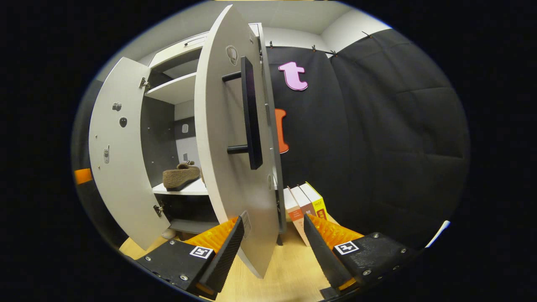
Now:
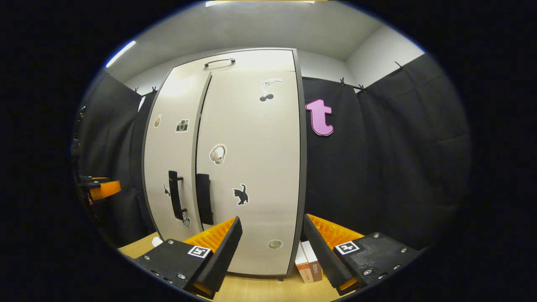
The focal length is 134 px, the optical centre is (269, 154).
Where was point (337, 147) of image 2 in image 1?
[313, 99]
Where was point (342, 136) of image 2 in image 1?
[317, 91]
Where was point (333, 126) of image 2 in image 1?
[307, 82]
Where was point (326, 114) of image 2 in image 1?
[299, 73]
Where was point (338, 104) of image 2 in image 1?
[310, 65]
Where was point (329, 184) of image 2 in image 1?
[310, 135]
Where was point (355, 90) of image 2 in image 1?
[328, 55]
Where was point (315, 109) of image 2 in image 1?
[288, 69]
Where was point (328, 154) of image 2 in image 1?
[305, 107]
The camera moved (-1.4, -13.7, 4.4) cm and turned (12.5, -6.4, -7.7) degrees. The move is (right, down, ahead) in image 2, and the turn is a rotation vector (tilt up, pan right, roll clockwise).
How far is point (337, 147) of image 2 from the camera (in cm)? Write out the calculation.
Match in image 1: (313, 99)
Lens distortion: too large to triangulate
Depth ≈ 85.7 cm
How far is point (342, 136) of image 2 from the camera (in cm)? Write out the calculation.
Match in image 1: (317, 91)
Lens distortion: too large to triangulate
Depth ≈ 86.6 cm
